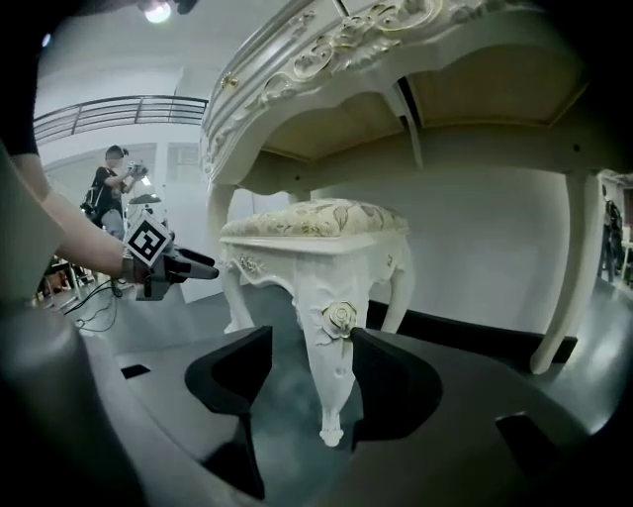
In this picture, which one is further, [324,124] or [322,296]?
[324,124]

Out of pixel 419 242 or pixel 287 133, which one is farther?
pixel 419 242

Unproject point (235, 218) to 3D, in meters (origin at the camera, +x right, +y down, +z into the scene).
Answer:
(-0.559, -0.245, 0.950)

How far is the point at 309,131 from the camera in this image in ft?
0.985

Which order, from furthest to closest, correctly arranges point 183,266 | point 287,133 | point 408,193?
point 408,193, point 287,133, point 183,266

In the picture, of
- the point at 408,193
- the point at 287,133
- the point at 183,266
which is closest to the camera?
the point at 183,266

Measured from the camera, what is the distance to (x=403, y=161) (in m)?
0.347

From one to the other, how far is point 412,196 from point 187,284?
1.245 m

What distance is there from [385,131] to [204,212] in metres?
1.038

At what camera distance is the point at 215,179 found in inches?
9.03

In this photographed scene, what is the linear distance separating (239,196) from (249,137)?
920 mm

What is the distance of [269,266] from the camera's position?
0.599 feet

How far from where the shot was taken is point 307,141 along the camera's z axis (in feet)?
1.127

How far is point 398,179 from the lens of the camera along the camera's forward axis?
37.3cm

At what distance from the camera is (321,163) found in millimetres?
509

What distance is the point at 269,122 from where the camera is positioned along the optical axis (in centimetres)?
15.0

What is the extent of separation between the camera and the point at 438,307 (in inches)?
14.41

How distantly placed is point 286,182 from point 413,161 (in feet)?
1.414

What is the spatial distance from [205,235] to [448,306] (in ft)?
4.111

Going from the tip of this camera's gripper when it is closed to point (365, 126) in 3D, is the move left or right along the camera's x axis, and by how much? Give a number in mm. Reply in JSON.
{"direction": "right", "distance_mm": 119}

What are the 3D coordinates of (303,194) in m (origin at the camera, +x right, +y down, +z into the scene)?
(-0.052, -0.232, 0.562)

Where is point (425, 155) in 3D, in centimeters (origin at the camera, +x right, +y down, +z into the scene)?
(29.3, -26.1, 30.5)

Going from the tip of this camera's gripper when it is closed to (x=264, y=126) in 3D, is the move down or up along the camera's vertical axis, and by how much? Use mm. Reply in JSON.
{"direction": "up", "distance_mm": 221}

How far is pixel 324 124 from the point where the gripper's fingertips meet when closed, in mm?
384

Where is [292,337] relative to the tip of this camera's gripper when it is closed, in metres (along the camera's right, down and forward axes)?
(-0.083, 0.259, 0.406)

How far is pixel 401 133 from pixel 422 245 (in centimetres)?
32.4
